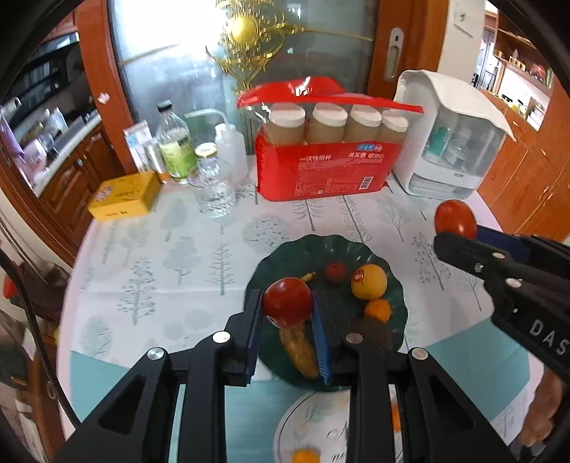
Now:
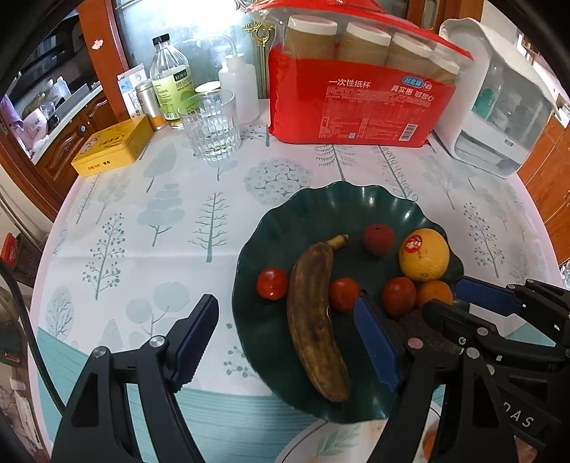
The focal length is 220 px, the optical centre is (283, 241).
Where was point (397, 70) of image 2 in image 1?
[351, 142]
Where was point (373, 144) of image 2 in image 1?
[337, 195]
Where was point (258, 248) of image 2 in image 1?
[257, 284]
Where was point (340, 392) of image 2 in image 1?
[312, 372]
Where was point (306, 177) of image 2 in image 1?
[286, 230]
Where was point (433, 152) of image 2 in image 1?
[390, 193]
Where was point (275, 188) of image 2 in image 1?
[265, 240]
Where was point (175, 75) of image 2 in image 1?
[179, 141]
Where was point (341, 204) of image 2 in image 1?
[310, 251]
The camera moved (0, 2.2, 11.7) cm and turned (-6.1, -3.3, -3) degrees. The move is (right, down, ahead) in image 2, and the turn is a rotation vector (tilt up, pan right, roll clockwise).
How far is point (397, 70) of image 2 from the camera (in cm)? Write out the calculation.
In image 1: (351, 142)
Lens distortion: too large to triangulate
Estimated depth: about 18.1 cm
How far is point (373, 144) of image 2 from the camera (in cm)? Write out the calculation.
In image 1: (337, 195)
Lens distortion: too large to triangulate
Estimated depth: about 31.3 cm
